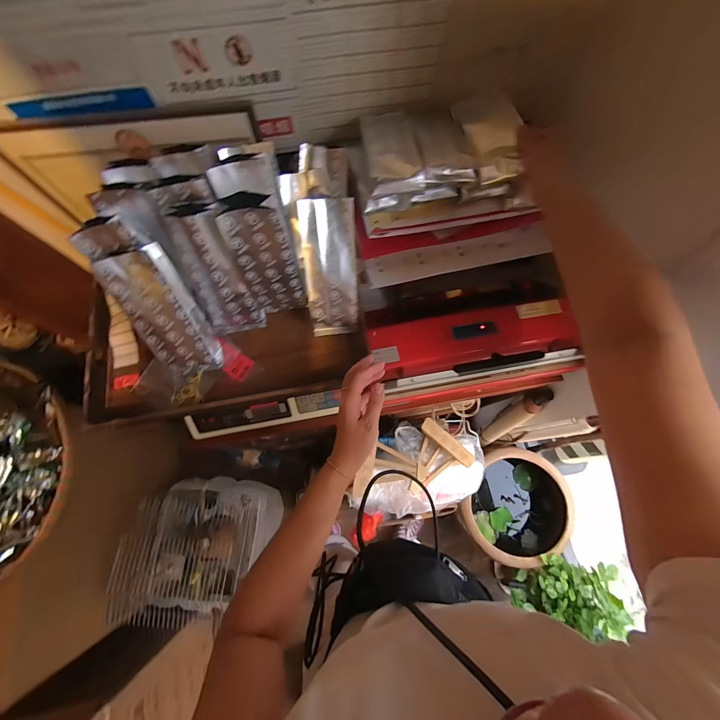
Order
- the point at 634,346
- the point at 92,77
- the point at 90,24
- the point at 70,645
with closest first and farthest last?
the point at 634,346
the point at 90,24
the point at 92,77
the point at 70,645

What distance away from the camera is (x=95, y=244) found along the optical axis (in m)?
0.41

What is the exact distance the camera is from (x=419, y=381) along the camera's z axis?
56.6 cm

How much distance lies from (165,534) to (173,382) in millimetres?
855

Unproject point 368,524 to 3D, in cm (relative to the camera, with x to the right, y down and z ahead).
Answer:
(2.4, 45.5, 87.1)

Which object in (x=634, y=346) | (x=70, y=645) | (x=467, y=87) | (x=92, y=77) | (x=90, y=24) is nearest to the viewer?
(x=634, y=346)

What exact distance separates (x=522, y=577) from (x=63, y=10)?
1.54 metres

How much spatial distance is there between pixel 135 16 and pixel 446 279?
62.0cm

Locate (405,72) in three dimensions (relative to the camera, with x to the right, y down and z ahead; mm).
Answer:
(76, -478, 522)

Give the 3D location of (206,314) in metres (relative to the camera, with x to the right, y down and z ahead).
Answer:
(-0.249, -0.074, 0.509)

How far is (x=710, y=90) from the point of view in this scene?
46.7 centimetres

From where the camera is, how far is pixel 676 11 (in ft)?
1.65

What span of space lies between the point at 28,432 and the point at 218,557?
53.5 centimetres

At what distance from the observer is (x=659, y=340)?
10.49 inches

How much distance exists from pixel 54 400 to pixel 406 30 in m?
0.97

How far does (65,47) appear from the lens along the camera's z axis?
427mm

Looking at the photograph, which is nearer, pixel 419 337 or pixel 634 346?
pixel 634 346

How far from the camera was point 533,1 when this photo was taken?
47.2 cm

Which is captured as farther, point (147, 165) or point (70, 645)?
point (70, 645)

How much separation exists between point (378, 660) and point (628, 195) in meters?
0.85

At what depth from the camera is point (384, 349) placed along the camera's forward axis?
581 millimetres

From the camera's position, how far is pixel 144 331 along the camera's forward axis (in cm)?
45.7

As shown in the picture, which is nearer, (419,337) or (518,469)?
(419,337)
